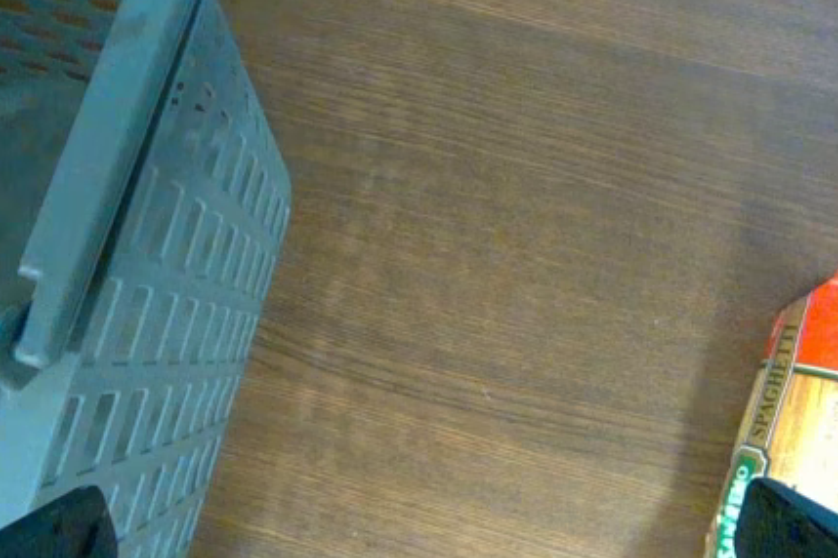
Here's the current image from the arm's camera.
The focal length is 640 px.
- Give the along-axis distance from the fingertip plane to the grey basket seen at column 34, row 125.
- 14.1 inches
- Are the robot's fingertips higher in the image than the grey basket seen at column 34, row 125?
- no
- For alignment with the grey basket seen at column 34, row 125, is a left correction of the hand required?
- yes
